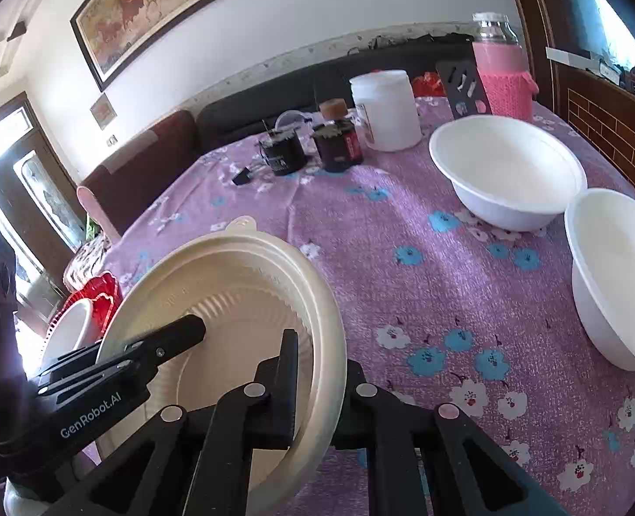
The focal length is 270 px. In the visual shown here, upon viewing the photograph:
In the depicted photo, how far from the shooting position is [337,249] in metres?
0.241

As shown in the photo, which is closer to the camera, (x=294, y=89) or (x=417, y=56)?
(x=417, y=56)

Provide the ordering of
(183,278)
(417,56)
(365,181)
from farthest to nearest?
1. (417,56)
2. (365,181)
3. (183,278)

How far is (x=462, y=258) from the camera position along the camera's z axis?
17.1 cm

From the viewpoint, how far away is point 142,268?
0.344 m

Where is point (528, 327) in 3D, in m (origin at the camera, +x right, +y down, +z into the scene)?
(0.140, 0.044, 0.131)

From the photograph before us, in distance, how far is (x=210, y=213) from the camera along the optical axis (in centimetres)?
39.0

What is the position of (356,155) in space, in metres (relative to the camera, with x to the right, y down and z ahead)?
(0.054, -0.138, 0.340)

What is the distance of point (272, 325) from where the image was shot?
0.472 ft

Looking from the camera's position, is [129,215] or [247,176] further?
[129,215]

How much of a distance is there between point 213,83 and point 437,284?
1968mm

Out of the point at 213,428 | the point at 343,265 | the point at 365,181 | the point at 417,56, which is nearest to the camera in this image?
the point at 213,428

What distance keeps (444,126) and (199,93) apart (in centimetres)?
194.7

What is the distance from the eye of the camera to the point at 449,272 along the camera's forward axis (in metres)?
0.182

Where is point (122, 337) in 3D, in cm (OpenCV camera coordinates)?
(-12.1, 4.9, 13.0)

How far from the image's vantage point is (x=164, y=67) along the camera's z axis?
4.507 feet

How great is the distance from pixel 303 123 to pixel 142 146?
1415 millimetres

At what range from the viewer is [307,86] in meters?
1.248

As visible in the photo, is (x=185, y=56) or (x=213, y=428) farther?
(x=185, y=56)

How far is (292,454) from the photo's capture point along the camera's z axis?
58mm

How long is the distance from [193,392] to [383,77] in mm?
394

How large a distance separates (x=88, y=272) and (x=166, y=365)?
87.99 inches

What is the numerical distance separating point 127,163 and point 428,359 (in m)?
1.627
